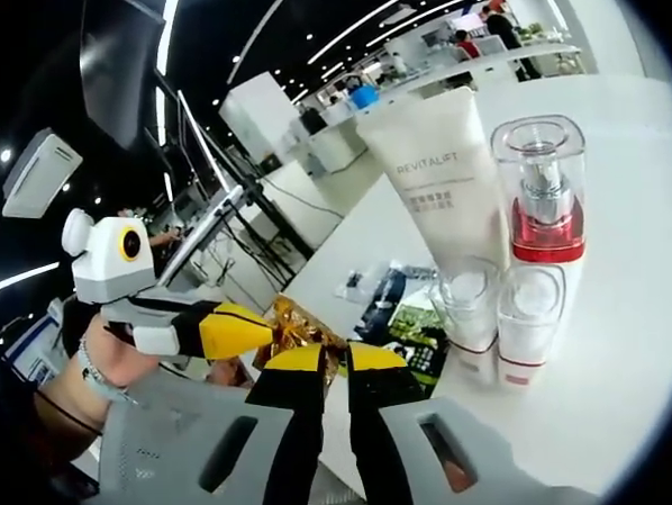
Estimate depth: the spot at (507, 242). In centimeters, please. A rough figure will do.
9 cm or so.

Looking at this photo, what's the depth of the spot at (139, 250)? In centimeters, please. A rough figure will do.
I'd say 15 cm.

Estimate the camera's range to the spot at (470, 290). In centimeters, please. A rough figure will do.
9 cm or so.

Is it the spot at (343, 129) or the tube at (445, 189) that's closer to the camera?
That's the tube at (445, 189).

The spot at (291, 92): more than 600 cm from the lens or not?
no

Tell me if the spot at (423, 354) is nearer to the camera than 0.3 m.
yes

